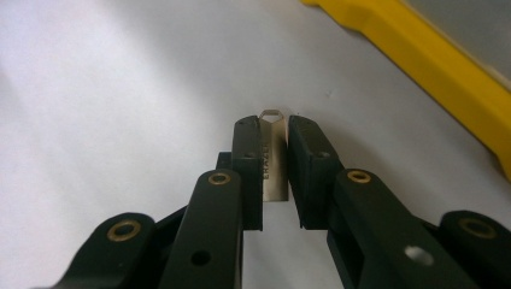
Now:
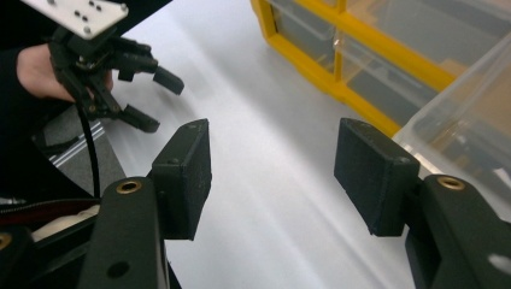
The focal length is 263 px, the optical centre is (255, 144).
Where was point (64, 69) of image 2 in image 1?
out of view
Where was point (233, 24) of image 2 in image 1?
out of view
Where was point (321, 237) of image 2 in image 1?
out of view
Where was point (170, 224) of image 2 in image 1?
on the gripper
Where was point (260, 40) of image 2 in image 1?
out of view
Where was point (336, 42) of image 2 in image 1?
out of view
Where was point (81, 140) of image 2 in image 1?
out of view
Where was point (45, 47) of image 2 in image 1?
out of view
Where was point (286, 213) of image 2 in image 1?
out of view
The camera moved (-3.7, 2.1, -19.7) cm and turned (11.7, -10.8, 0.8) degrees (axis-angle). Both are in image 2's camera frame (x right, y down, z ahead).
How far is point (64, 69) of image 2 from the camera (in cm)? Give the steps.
In image 1: out of view, so can't triangulate
Depth by eye ≈ 26.9 cm
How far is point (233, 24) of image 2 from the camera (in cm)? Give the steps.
In image 1: out of view, so can't triangulate
Depth by eye ≈ 43.7 cm
